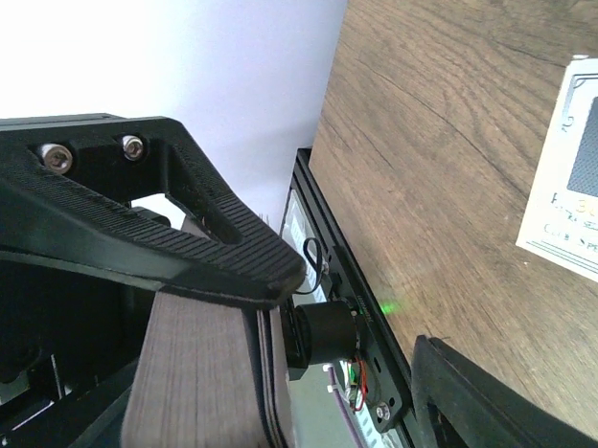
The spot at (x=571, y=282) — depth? ~19 centimeters
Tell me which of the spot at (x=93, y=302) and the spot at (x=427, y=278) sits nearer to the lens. the spot at (x=93, y=302)
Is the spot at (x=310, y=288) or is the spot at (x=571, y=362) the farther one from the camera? the spot at (x=310, y=288)
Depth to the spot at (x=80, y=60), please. ~44 centimeters
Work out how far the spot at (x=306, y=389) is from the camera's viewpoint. ~59 centimeters
